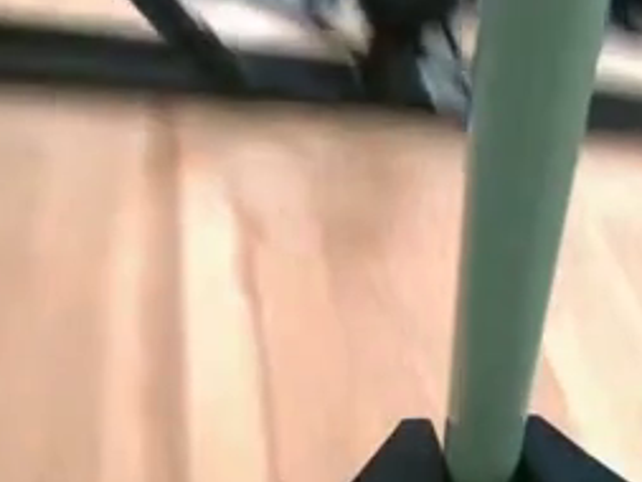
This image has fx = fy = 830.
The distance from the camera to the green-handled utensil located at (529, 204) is 72 millimetres.
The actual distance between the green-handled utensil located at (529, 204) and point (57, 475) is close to 397 millimetres.
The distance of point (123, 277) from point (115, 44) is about 253 millimetres.
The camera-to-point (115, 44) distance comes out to 698 millimetres.
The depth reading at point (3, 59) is 658 millimetres.
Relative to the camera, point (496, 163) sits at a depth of 71 millimetres.
